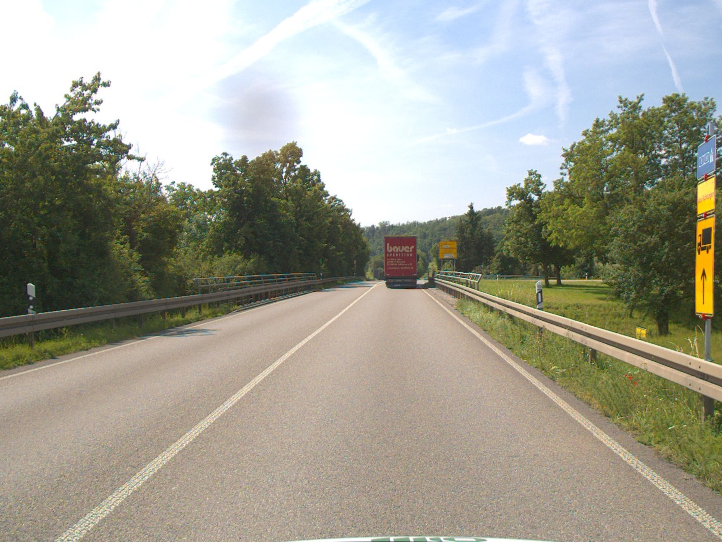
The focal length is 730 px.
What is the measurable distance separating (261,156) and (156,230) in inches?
1601

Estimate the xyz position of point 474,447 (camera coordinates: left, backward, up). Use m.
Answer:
(-0.99, -6.34, -1.47)

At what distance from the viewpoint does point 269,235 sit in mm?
57814

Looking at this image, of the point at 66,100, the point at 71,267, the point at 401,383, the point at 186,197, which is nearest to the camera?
the point at 401,383

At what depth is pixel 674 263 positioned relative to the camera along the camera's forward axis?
113 feet

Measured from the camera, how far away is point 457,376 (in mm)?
10454

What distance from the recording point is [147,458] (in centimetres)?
602

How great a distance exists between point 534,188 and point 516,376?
68.9 metres

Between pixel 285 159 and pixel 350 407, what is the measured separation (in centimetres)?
5992

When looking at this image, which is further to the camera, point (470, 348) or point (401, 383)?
point (470, 348)

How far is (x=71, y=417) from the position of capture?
775cm

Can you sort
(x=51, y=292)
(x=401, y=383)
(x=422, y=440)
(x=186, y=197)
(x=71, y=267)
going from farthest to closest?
1. (x=186, y=197)
2. (x=71, y=267)
3. (x=51, y=292)
4. (x=401, y=383)
5. (x=422, y=440)

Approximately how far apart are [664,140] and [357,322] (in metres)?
45.1

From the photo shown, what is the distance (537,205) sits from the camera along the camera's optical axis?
76825 millimetres

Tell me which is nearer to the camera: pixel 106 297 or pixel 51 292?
pixel 51 292

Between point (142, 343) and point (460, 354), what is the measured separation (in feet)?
25.0

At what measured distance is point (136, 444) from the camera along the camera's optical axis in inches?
255

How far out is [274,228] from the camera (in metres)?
59.6

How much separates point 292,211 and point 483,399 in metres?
54.6

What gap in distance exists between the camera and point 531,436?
6.68 m

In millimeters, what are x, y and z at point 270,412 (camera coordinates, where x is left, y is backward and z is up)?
(958, -7835, -1441)

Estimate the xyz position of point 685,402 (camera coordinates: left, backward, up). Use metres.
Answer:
(-3.28, -7.25, -1.27)

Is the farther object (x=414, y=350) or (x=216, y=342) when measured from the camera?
(x=216, y=342)
